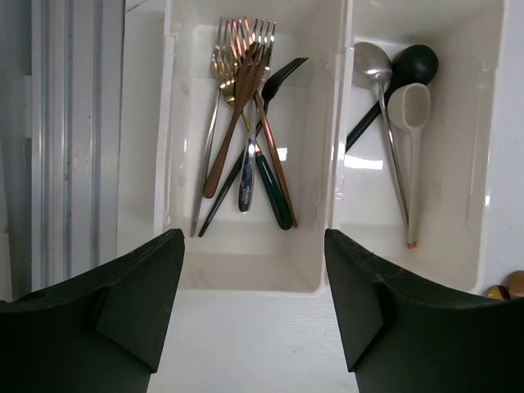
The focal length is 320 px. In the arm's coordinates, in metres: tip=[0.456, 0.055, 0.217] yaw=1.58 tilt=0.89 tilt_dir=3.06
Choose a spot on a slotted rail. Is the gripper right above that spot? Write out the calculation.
Slotted rail: at (66, 139)
Spot straight below the gripper: (240, 215)
Gap right in the picture ≈ -0.185 m
Gap up in the picture ≈ 0.084 m
Picture right, in the arm's axes = (cos(yaw), sin(yaw)) = (cos(1.58), sin(1.58)) = (-0.009, 1.000)
Picture up, in the arm's axes = (-sin(yaw), cos(yaw)) = (-1.000, -0.009)
Move = gap right × picture right + gap up × picture up = -0.185 × (-0.009, 1.000) + 0.084 × (-1.000, -0.009) = (-0.082, -0.186) m
New position = tip + move = (0.456, 0.055) + (-0.082, -0.186) = (0.374, -0.131) m
Distance to move = √((-0.082)² + (-0.186)²) = 0.203 m
Lined up (within 0.02 m)? 0.203 ≥ 0.02, so no
